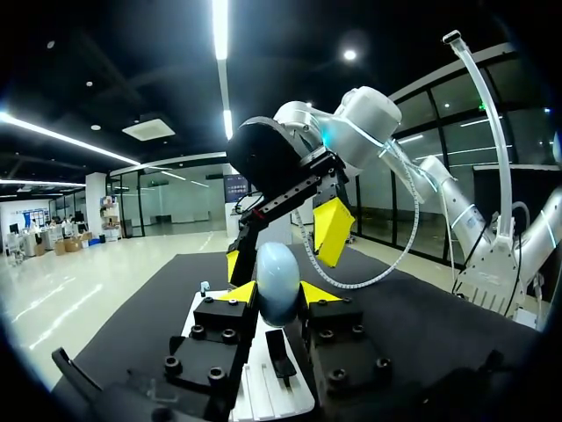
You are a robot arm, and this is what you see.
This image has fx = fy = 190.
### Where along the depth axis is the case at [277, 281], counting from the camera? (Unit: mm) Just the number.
98

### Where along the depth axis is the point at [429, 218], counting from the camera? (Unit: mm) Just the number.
1957

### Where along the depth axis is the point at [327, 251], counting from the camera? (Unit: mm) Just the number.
104

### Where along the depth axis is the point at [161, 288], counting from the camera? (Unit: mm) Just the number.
369

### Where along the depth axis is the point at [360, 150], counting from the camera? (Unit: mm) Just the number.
288

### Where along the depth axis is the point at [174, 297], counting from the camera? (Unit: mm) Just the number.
335

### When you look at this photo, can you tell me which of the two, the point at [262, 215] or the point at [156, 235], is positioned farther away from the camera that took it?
point at [156, 235]

